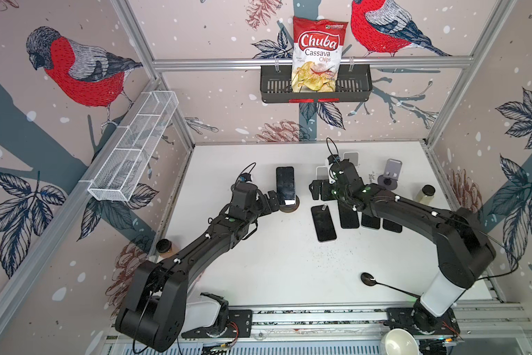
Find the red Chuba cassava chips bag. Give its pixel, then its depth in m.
(317, 44), 0.845 m
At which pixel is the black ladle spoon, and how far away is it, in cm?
(367, 279), 81.0 cm
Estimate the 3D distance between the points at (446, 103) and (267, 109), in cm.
78.1
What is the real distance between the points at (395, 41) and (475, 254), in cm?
75.9
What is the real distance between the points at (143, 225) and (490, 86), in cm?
144.8
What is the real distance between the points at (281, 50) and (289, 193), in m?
0.539
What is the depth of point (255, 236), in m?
0.744
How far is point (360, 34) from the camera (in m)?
0.907
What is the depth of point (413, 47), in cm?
93.7
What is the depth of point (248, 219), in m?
0.701
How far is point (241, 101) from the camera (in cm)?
110.7
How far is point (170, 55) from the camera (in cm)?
94.1
